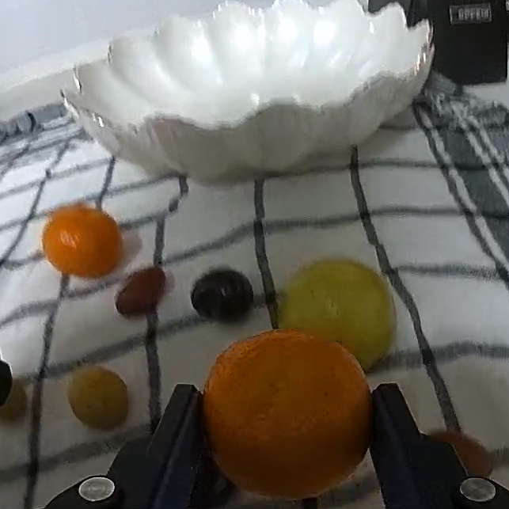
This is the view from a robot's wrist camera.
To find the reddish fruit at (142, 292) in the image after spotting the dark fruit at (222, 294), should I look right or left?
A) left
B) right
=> A
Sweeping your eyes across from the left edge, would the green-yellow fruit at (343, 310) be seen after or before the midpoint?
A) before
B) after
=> B
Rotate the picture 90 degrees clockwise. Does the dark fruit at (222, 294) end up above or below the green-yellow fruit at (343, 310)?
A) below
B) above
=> B
